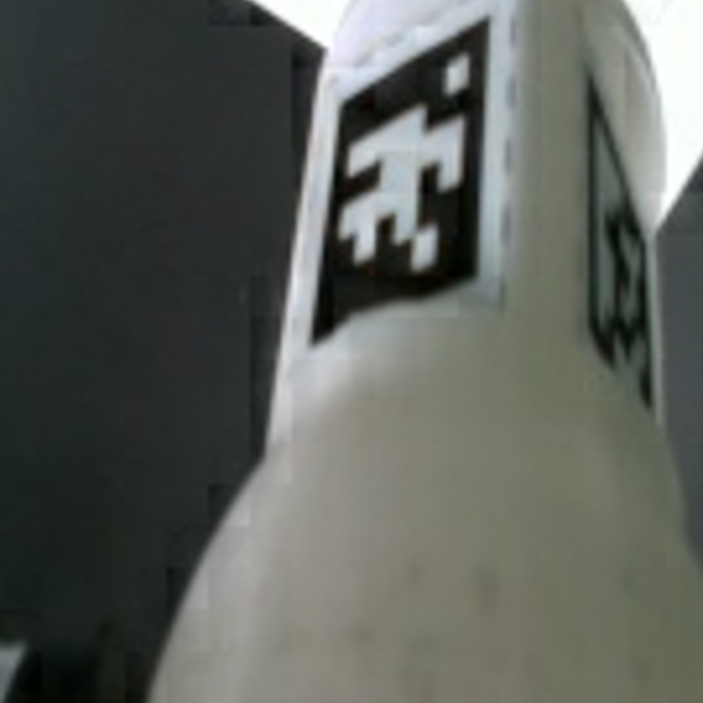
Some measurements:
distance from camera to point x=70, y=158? 0.262 meters.
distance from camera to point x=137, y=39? 0.237 meters.
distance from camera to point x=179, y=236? 0.272 meters.
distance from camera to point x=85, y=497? 0.349 meters.
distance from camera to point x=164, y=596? 0.380 meters.
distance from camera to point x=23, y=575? 0.385 meters.
